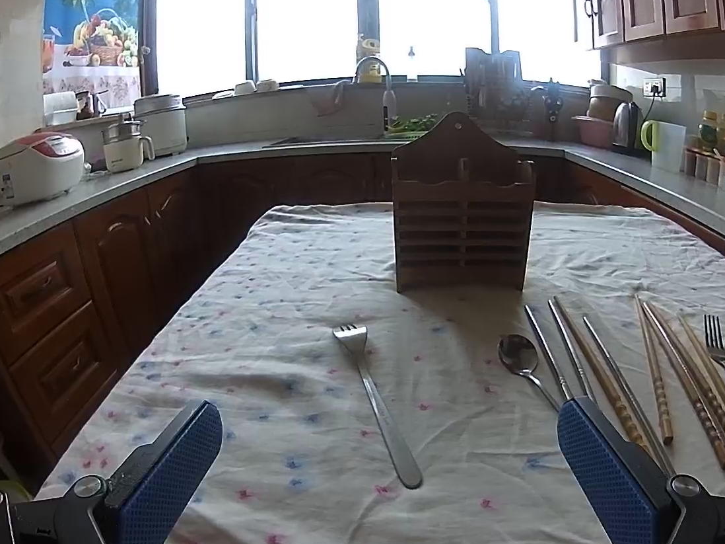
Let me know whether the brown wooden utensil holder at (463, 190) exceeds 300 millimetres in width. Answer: no
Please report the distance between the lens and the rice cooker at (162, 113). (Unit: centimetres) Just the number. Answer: 154.4
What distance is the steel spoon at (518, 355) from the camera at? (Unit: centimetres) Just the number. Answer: 30.5
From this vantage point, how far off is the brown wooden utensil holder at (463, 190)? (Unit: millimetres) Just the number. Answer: 387
